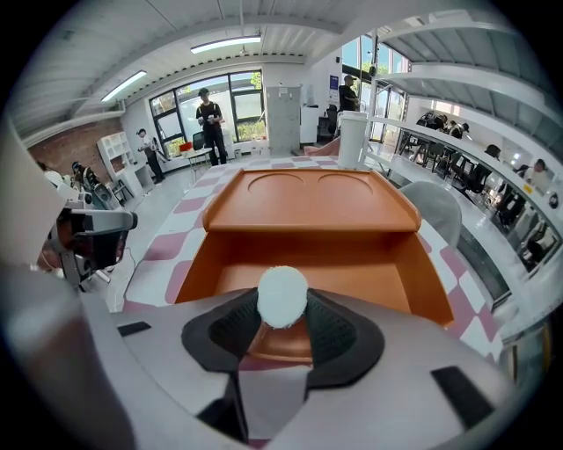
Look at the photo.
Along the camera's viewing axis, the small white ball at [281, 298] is 8.7 cm out.
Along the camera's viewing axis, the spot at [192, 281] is 11.2 cm out.
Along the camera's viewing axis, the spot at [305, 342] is 10.3 cm out.
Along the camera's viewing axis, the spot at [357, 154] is 36.9 cm out.
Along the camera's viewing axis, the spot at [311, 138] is 346.7 cm out.
